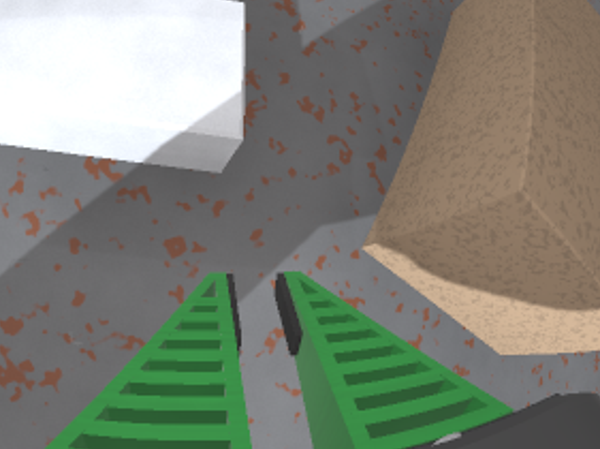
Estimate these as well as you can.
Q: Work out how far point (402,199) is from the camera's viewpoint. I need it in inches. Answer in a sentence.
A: It's 6.1 inches away.
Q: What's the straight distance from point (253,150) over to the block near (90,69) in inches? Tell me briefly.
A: roughly 2.8 inches
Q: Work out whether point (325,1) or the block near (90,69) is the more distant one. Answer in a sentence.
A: Point (325,1) is the farther one.
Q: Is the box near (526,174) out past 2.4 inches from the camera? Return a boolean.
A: true
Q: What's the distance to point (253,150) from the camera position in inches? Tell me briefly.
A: 6.0 inches from the camera.
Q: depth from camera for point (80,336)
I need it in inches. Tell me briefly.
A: Roughly 4.5 inches.
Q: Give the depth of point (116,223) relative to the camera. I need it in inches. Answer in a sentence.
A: I'd say 5.0 inches.
